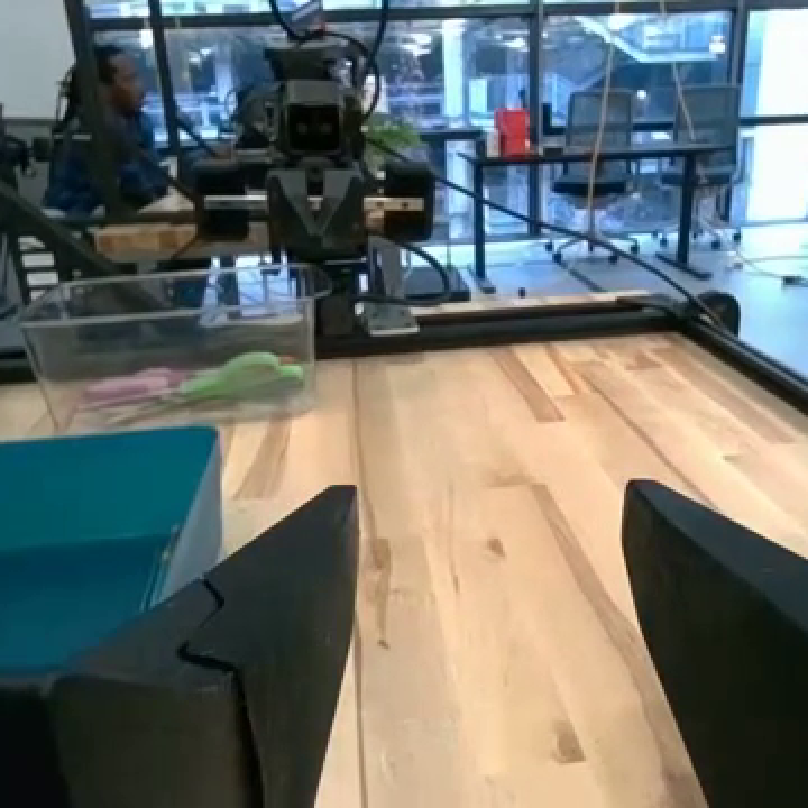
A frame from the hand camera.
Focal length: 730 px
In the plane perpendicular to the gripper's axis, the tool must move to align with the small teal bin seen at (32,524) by 253 mm to the left and 167 mm down.
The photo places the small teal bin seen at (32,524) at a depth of 434 mm.
